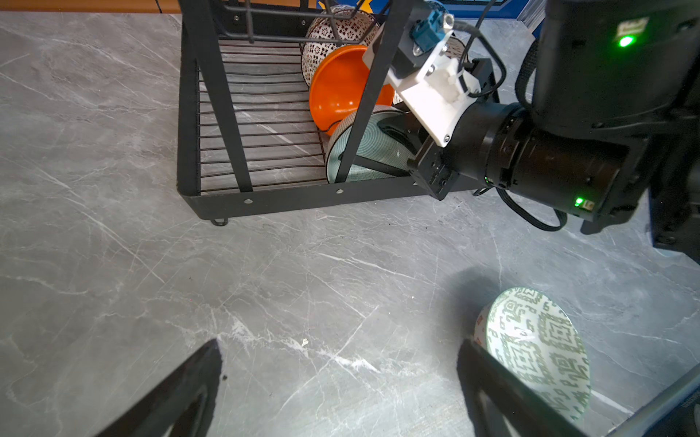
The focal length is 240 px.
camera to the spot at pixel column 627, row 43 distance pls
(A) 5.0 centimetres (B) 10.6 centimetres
B
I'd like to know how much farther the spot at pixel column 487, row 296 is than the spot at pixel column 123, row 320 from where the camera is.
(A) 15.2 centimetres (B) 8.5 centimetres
B
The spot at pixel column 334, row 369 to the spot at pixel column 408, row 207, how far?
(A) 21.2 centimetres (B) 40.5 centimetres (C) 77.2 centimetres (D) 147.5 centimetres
A
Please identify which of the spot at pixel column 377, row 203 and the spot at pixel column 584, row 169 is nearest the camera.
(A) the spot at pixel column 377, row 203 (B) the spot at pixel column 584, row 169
B
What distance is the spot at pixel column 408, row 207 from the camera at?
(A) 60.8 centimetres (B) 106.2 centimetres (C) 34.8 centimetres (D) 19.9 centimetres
C
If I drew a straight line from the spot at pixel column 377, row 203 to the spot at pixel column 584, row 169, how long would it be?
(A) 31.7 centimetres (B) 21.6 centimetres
B
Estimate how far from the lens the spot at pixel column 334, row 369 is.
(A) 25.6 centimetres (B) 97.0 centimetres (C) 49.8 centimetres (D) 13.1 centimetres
A
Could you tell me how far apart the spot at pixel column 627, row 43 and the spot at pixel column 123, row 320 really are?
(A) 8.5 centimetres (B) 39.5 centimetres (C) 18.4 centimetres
B
